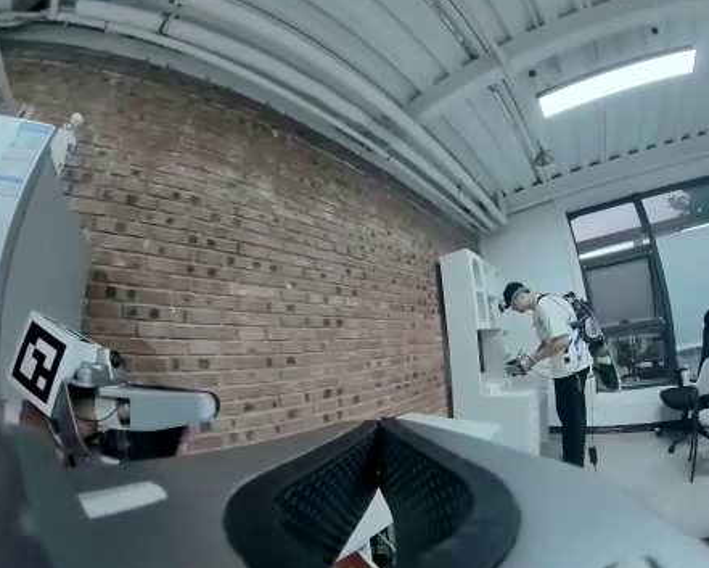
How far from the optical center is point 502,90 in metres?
1.345

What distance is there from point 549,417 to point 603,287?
158.2cm

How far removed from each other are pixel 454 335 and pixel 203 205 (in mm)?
1783

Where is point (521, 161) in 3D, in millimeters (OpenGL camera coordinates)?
(1689, 1301, -2050)

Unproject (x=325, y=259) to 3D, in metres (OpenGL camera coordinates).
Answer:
(-0.152, 0.127, -1.276)

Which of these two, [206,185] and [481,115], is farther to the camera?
[481,115]

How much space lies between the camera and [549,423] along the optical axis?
74.57 inches

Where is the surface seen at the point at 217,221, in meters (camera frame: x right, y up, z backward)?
(-0.573, 0.266, -0.953)

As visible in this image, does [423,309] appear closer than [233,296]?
No

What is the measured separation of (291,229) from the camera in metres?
1.182

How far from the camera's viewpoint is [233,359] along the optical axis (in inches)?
34.41

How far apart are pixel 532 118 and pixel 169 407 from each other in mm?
2571

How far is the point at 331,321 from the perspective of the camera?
1.216 meters

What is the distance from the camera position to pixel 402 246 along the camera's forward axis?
1761 mm

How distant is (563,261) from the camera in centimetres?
211.5

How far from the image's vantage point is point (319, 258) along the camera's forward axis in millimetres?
1254

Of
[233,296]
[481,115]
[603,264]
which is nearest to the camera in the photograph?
[233,296]

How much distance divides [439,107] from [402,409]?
1.998 m

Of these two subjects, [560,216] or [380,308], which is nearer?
[380,308]

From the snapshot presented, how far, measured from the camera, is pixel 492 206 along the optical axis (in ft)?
7.328

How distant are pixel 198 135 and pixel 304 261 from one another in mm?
785

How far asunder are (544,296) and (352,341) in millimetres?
1432

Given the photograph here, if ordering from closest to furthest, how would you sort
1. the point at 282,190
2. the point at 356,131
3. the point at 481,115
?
the point at 282,190
the point at 356,131
the point at 481,115
